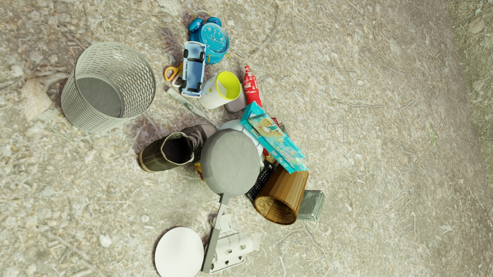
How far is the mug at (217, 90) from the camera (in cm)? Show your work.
Edges: (198, 100), (239, 80)
Real span ≈ 12.8 cm
Apparent span = √((239 − 198)² + (100 − 80)²) = 46 px
Focal length ≈ 350 px
Depth = focal length × real span / apparent span = 350 × 12.8 / 46 = 97.4 cm
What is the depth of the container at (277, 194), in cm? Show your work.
Edges: (284, 168), (269, 221)
Real span ≈ 16.6 cm
Apparent span = √((284 − 269)² + (221 − 168)²) = 55 px
Depth = focal length × real span / apparent span = 350 × 16.6 / 55 = 105.6 cm
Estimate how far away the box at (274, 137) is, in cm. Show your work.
Edges: (246, 106), (308, 170)
Real span ≈ 25.0 cm
Apparent span = √((308 − 246)² + (170 − 106)²) = 89 px
Depth = focal length × real span / apparent span = 350 × 25.0 / 89 = 98.3 cm
